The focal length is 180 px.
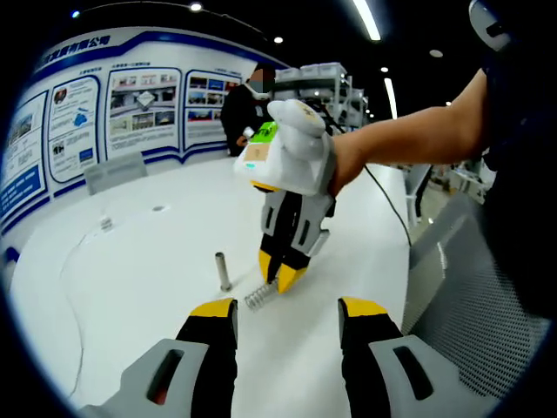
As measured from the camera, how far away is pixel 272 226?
210 mm

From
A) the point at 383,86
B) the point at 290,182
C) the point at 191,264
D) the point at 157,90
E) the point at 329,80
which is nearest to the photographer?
the point at 290,182

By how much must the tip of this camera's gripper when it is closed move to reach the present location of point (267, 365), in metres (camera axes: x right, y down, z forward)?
(-0.020, 0.090, 0.020)

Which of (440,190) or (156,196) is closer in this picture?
(156,196)

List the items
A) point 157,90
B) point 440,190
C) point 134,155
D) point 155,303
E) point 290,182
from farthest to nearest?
point 440,190 → point 157,90 → point 134,155 → point 155,303 → point 290,182

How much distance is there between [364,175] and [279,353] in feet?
3.219

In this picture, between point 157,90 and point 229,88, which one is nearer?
point 157,90

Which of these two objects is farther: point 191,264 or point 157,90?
point 157,90

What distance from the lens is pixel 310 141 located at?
0.118 m

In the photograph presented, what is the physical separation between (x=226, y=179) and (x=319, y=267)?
0.578 metres

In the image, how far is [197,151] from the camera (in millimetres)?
2127

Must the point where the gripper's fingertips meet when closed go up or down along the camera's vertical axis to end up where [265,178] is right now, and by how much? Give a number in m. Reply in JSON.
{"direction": "up", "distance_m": 0.084}

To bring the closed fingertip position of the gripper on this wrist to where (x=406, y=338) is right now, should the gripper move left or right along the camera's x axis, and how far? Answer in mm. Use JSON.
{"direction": "right", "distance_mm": 47}

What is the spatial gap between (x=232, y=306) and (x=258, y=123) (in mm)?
1641

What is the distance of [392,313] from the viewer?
189mm

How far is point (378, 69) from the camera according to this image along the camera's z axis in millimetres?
2876

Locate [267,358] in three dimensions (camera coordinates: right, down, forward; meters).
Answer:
(-0.017, 0.145, 0.143)

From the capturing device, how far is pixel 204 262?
0.270m

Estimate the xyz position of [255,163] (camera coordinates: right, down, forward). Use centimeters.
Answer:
(-2.2, -3.8, 13.4)

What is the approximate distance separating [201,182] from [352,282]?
0.658 m

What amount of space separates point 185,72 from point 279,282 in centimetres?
249.5

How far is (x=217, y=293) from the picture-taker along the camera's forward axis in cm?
21.8

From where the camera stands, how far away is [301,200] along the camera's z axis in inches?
8.04

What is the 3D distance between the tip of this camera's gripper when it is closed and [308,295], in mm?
124

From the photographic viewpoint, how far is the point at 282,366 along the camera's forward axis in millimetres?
136

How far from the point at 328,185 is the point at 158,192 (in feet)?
2.140

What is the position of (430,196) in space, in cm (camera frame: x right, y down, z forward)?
(355.2, -42.3, 345.8)
